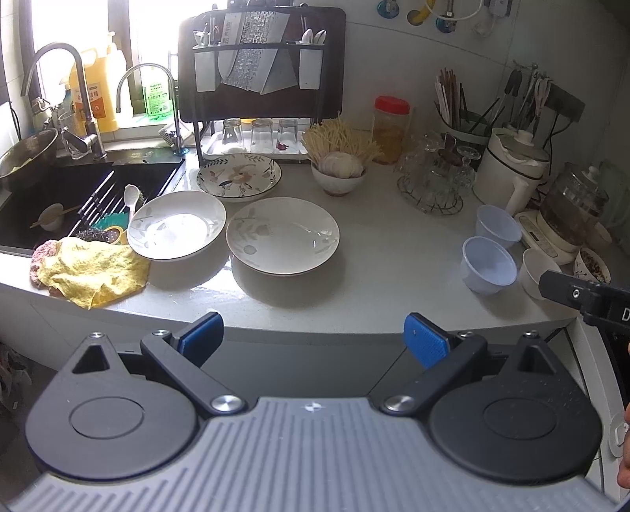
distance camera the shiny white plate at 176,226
20.3 inches
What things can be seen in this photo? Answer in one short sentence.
There are plates, bowls, glasses, a dish rack, a jar, a yellow cloth, a sink with taps and a gripper.
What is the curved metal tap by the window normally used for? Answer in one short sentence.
It is used to run water into the sink.
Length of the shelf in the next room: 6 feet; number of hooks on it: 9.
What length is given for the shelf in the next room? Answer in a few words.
6 feet
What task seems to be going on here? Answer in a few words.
Tidying or handling kitchen dishes
